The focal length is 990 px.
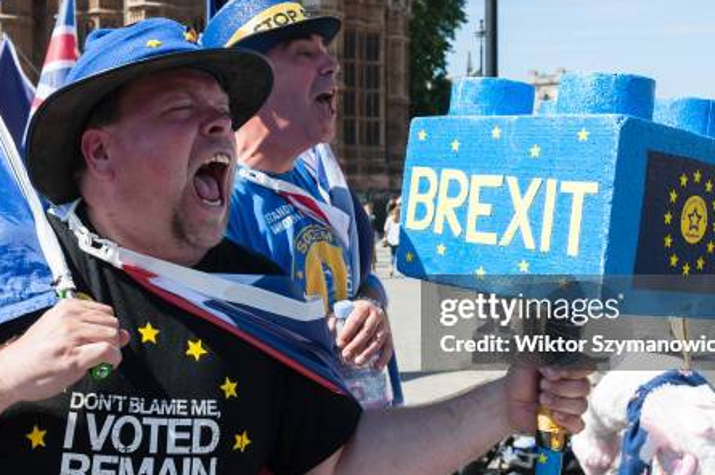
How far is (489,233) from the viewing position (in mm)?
1814

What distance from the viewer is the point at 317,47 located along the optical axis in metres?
2.85

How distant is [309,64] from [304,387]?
47.4 inches

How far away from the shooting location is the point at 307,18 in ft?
9.21

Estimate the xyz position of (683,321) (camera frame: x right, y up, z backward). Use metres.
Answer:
(0.72, -0.19, -2.20)

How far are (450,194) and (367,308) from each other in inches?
27.4

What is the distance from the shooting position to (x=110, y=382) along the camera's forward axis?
168 centimetres

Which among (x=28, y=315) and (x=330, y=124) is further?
(x=330, y=124)

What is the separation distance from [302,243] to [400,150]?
94.7 feet

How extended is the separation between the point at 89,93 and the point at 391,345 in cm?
117

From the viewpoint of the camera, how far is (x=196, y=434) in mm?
1729

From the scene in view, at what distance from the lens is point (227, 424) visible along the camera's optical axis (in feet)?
5.82

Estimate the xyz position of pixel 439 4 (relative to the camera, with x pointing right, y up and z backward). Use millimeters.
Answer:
(3386, 9663, -40757)

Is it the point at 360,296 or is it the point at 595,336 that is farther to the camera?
the point at 360,296

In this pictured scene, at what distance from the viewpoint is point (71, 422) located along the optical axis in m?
1.65

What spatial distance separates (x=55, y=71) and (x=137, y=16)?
23.4 m

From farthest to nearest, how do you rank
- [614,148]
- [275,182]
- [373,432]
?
[275,182] → [373,432] → [614,148]

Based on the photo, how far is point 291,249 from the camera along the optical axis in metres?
2.67

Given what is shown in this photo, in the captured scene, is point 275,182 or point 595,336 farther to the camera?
point 275,182

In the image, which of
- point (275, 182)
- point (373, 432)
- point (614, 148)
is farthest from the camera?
point (275, 182)

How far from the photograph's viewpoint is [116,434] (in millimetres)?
1669

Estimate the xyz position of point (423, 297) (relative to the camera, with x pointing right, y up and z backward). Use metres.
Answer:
(0.13, -0.12, -1.93)

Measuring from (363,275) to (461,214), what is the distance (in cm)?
128
